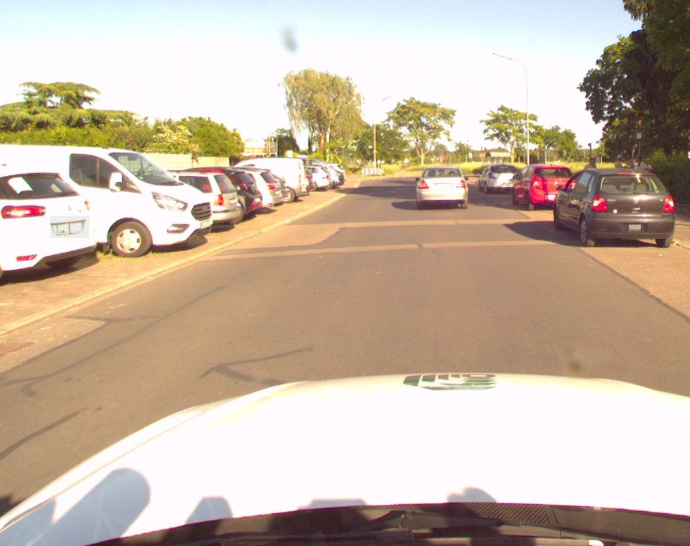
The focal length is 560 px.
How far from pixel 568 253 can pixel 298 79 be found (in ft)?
201

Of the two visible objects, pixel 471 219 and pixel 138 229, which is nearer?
pixel 138 229

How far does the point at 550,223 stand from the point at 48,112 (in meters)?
26.8

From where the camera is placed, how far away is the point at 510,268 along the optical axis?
8150 millimetres

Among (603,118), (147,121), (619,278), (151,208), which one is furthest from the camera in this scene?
(603,118)

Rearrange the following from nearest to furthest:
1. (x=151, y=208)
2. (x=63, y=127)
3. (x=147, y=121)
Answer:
(x=151, y=208) < (x=63, y=127) < (x=147, y=121)

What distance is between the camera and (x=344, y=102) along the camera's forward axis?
61079 millimetres

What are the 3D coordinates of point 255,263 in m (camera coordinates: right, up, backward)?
(-1.42, 0.21, -10.05)

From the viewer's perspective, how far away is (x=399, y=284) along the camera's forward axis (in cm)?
745

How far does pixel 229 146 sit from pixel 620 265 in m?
30.1

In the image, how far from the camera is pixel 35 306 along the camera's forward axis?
7701 millimetres

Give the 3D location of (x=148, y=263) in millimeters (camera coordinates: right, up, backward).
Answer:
(-3340, 243, -10741)

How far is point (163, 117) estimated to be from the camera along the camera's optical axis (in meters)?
29.7

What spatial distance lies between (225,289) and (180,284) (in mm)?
1021

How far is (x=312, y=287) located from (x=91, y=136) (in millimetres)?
24462

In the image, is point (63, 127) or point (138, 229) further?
point (63, 127)

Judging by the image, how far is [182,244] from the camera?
11.2 metres

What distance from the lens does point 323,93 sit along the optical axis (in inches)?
2415

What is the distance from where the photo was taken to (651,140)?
113 feet

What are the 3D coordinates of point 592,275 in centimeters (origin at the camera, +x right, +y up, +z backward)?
(339, -8, -741)

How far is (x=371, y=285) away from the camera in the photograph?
7.63 metres

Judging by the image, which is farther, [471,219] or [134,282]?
[471,219]

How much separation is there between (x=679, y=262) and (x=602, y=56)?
49.2 meters
